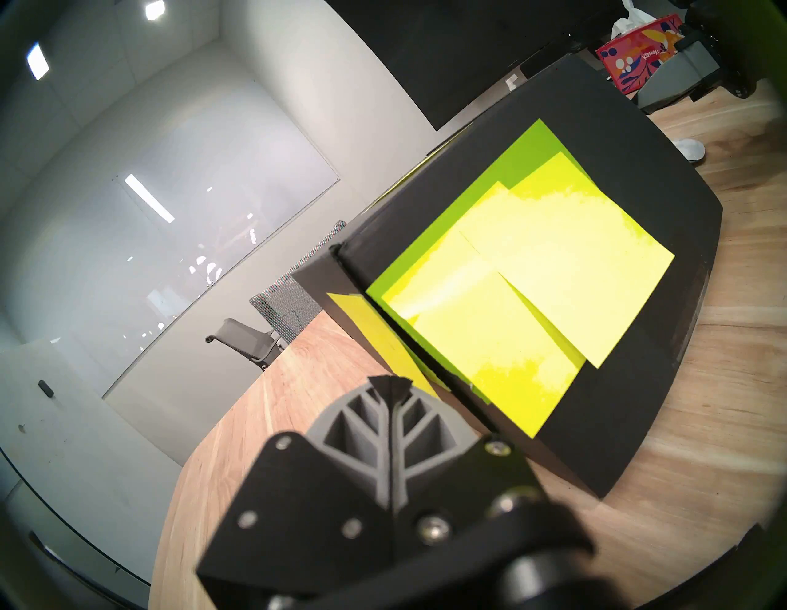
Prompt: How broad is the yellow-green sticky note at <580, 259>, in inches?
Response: 2.9 inches

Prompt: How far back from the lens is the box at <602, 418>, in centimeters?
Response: 11.2 centimeters

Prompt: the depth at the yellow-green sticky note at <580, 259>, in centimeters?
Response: 11.9 centimeters

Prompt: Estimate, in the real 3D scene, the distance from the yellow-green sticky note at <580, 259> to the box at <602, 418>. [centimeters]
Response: 6.7 centimeters

